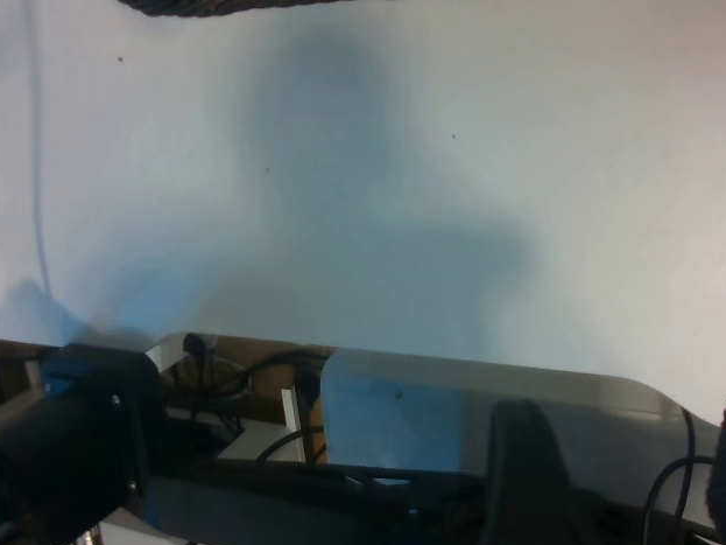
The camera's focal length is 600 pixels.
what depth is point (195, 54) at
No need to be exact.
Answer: 42 cm
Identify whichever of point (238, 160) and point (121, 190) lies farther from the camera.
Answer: Point (121, 190)
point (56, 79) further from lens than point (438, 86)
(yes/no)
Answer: Yes
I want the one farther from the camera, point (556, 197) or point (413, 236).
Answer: Point (413, 236)
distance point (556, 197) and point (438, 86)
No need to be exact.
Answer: 9 cm
